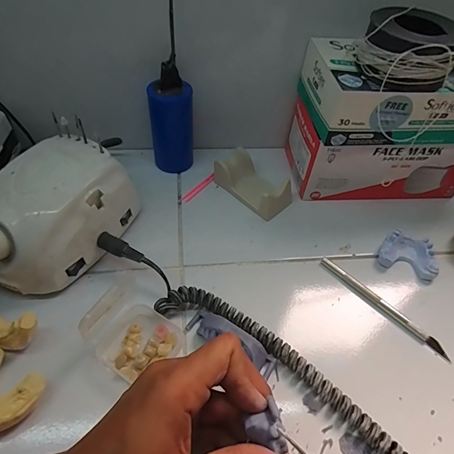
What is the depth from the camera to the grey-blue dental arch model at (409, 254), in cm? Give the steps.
Opposite edges: (378, 249), (438, 270)
True size across the view ≈ 6.8 cm
Size in the image = √((438 − 378)² + (270 − 249)²) = 64 px
Focal length ≈ 340 px
Depth = focal length × true size / size in the image = 340 × 6.8 / 64 = 36.1 cm
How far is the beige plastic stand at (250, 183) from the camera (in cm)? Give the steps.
Opposite edges: (215, 161), (282, 210)
True size across the view ≈ 9.9 cm
Size in the image = √((282 − 215)² + (210 − 161)²) = 83 px
Depth = focal length × true size / size in the image = 340 × 9.9 / 83 = 40.6 cm
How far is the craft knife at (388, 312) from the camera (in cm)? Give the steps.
Opposite edges: (322, 259), (447, 356)
True size across the view ≈ 15.2 cm
Size in the image = √((447 − 322)² + (356 − 259)²) = 158 px
Depth = focal length × true size / size in the image = 340 × 15.2 / 158 = 32.7 cm
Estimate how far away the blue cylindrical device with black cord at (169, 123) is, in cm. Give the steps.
Opposite edges: (166, 61), (179, 173)
True size across the view ≈ 13.3 cm
Size in the image = √((179 − 166)² + (173 − 61)²) = 113 px
Depth = focal length × true size / size in the image = 340 × 13.3 / 113 = 40.0 cm
